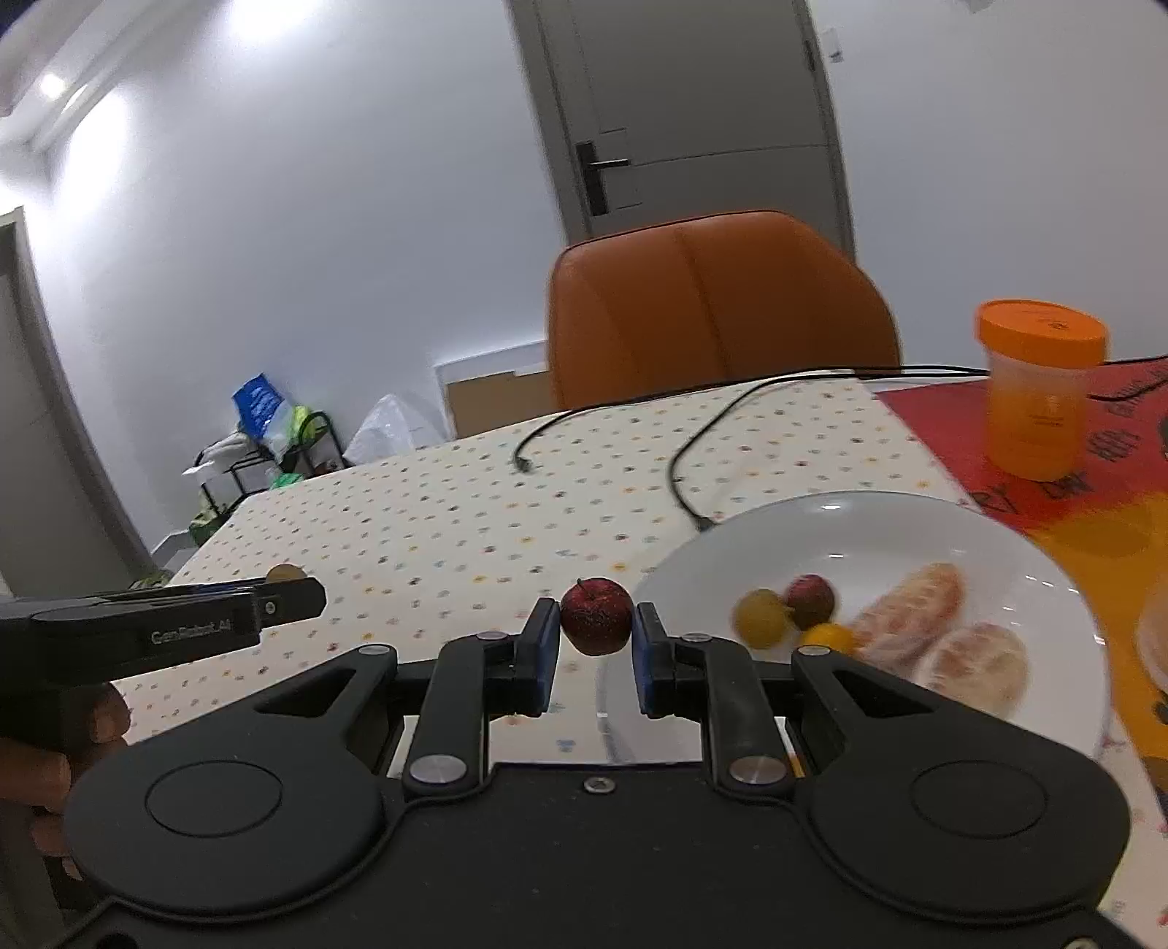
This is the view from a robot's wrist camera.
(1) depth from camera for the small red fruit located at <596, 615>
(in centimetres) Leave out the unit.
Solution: 13.6
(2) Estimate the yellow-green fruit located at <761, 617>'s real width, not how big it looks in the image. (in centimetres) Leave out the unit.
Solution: 2.5
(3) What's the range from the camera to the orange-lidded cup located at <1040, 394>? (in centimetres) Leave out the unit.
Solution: 25.7
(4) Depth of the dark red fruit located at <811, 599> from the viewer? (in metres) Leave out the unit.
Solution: 0.223
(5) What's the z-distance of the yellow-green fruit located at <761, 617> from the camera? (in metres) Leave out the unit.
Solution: 0.223
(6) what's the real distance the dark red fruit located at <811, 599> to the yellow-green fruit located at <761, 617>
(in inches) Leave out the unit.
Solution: 0.9
